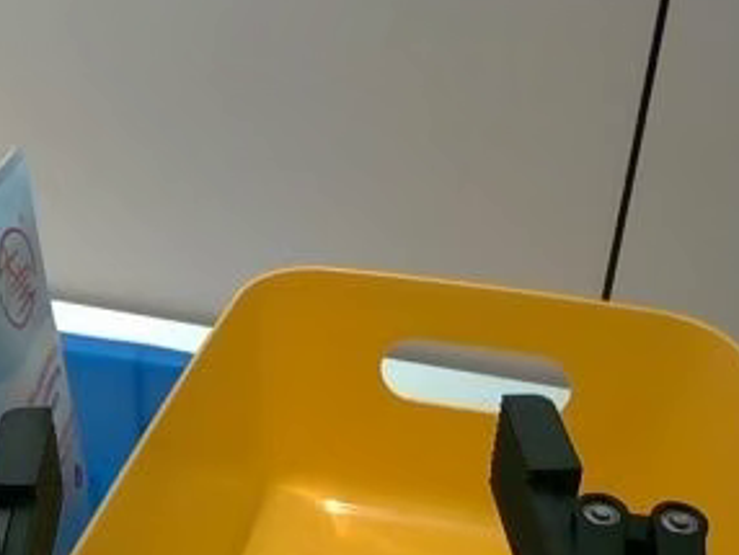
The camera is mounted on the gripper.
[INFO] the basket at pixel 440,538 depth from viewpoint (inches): 18.5
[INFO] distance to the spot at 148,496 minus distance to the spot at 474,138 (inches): -8.0
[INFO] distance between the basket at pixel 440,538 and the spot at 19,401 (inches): 8.1
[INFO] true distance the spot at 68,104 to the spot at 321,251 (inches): 6.6
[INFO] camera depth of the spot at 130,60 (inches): 21.5
